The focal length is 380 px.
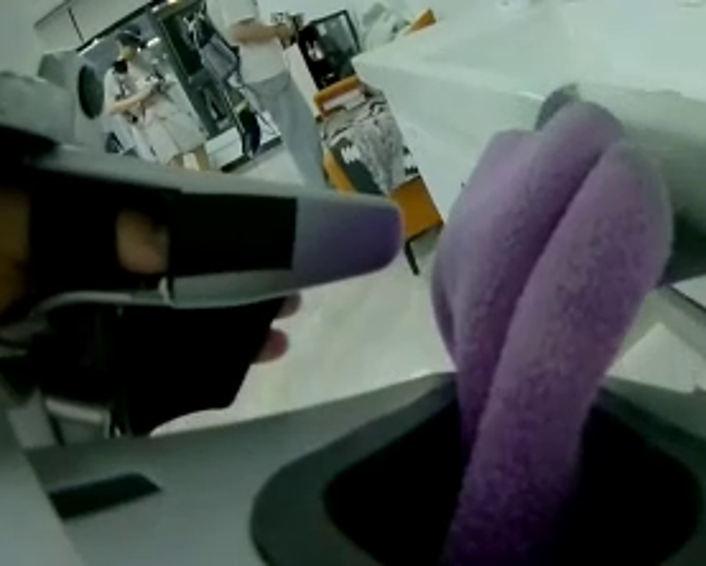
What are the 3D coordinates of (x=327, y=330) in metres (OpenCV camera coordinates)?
(-0.094, 0.172, 1.531)

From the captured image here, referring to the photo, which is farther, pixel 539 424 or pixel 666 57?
pixel 666 57

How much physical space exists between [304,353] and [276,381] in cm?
14.1

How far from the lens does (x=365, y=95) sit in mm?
2322

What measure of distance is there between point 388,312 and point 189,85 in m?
4.181

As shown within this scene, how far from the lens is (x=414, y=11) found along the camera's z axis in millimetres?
1621

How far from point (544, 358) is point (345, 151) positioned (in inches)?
45.59

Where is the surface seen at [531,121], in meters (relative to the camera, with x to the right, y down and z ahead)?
(0.085, -0.080, 0.166)

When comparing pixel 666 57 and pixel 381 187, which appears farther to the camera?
pixel 381 187

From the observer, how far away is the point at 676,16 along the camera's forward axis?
0.290 metres

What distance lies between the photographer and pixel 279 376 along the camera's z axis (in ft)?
4.993

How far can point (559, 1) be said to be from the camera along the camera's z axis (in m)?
0.528

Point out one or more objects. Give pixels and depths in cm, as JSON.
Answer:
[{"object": "towel", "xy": [533, 337], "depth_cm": 7.7}]

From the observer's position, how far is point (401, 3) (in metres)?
1.737

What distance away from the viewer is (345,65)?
3.572 m

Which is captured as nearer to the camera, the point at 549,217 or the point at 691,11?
the point at 549,217

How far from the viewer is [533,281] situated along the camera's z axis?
80mm

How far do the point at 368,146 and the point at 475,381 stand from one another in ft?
3.679
